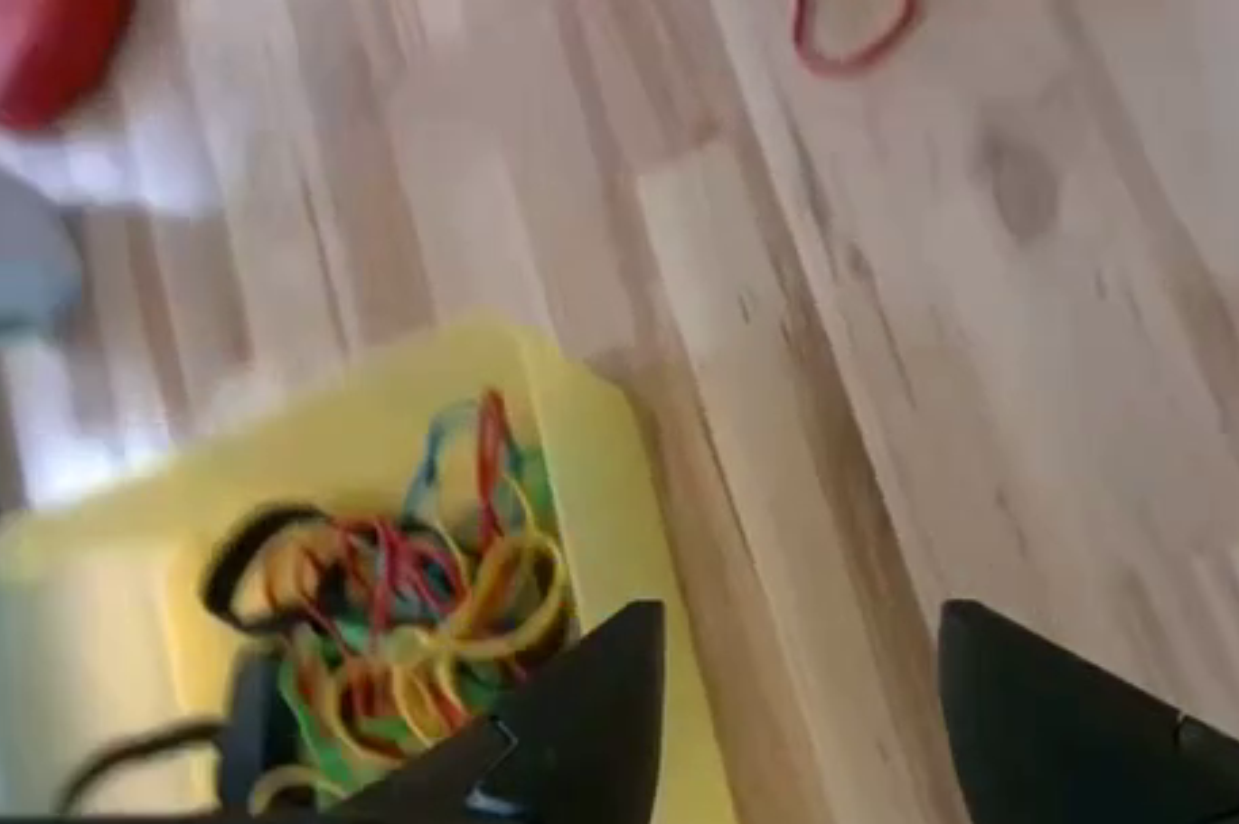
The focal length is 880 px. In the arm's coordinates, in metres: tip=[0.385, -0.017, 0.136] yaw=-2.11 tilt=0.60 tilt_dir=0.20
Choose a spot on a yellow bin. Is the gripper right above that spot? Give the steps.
Yellow bin: at (96, 646)
Spot straight below the gripper: (994, 603)
Offset right in the image ≈ -0.341 m
Offset up in the image ≈ -0.021 m
Image right, in the arm's axes = (cos(yaw), sin(yaw)) = (cos(-2.11), sin(-2.11)) = (-0.513, -0.858)
Image up, in the arm's axes = (-sin(yaw), cos(yaw)) = (0.858, -0.513)
Move = offset right × image right + offset up × image up = -0.341 × (-0.513, -0.858) + (-0.021) × (0.858, -0.513) = (0.157, 0.303) m
Goal = tip + move = (0.385, -0.017) + (0.157, 0.303) = (0.542, 0.286) m
Length of the move = √(0.157² + 0.303²) = 0.341 m
Lined up (within 0.02 m)? 0.341 ≥ 0.02, so no
